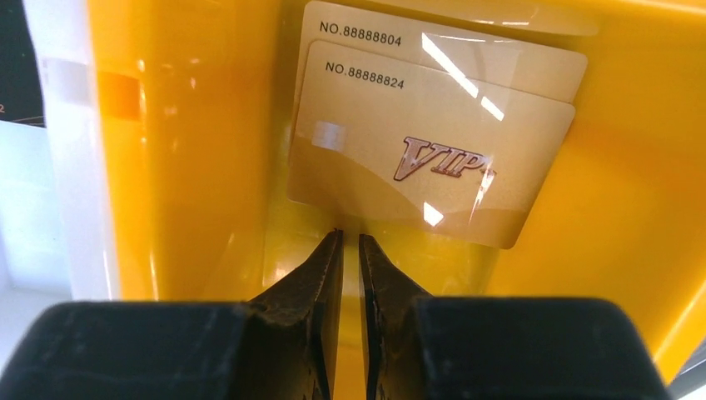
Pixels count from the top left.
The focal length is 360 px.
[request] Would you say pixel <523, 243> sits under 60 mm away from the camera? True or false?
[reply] False.
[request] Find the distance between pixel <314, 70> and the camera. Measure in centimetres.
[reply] Around 11.3 cm.
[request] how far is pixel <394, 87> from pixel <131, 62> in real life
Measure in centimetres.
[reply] Around 7.4 cm.
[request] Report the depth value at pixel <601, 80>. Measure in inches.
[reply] Around 4.0 in.
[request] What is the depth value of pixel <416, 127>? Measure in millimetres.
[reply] Around 117 mm.
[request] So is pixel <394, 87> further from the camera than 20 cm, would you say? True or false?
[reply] False.
